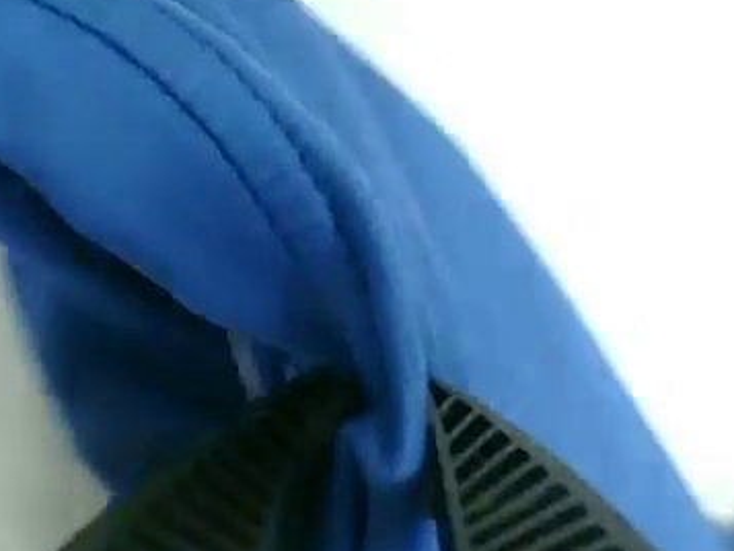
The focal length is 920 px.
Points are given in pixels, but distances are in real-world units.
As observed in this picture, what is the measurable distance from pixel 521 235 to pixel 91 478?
4.02 inches

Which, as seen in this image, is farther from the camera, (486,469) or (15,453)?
(15,453)

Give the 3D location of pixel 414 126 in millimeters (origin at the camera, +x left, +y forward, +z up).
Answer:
(-10, 186, 30)

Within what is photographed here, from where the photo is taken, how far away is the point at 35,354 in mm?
189

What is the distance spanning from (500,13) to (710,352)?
3.40 inches

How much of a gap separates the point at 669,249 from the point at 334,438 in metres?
0.10

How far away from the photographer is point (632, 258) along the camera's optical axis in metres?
0.20

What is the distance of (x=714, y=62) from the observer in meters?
0.20

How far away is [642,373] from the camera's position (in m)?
0.20

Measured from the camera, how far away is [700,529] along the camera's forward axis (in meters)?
0.18

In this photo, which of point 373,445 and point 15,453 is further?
point 15,453

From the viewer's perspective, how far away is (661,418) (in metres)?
0.20

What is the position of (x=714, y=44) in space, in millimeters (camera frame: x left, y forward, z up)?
(-75, 197, 50)

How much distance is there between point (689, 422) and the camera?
0.655ft

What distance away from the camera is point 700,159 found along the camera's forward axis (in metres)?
0.20

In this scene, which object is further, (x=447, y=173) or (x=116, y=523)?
(x=447, y=173)

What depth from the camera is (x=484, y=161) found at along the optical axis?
19.6 cm

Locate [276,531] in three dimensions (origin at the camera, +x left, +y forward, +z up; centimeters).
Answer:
(1.0, 10.2, -2.8)

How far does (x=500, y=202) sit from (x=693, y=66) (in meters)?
0.05

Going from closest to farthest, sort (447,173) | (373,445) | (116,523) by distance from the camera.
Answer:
(116,523) → (373,445) → (447,173)

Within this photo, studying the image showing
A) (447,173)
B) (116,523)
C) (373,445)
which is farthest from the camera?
(447,173)

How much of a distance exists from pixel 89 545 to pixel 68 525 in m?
0.11
